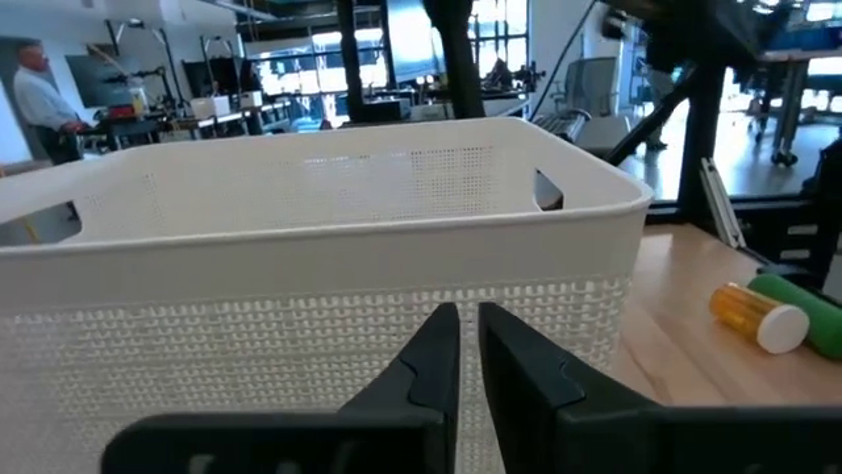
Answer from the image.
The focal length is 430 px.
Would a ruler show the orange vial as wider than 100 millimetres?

no

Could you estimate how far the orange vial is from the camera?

379 millimetres

